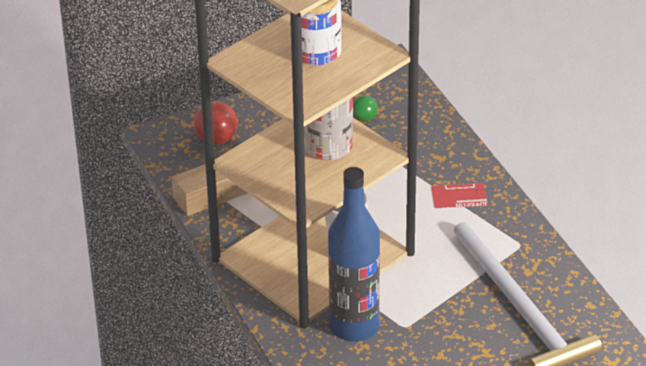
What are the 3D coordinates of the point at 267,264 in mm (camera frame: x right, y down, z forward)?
(-87, 126, 3378)

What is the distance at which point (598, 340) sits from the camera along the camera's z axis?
3219mm

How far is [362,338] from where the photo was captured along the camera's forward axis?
3.257m

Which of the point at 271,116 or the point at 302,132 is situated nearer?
the point at 302,132

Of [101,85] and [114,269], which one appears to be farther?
[114,269]

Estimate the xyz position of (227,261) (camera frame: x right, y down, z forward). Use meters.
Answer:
(-0.149, 0.123, 3.383)

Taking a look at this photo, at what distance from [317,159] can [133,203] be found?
0.876 m

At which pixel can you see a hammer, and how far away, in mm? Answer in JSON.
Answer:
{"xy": [527, 307], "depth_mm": 3273}

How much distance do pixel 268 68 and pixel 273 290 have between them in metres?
0.390

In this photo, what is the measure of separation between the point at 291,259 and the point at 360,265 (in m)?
0.250

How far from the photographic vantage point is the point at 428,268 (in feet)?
11.079

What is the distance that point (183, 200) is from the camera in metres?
3.467

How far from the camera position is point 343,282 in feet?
10.444

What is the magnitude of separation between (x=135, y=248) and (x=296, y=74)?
125.7cm

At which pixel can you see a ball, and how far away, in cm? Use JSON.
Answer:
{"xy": [365, 107], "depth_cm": 361.9}

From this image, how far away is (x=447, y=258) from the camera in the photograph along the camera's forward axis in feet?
11.128

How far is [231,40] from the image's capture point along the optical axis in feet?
12.904

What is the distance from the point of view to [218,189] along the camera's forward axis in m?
3.473
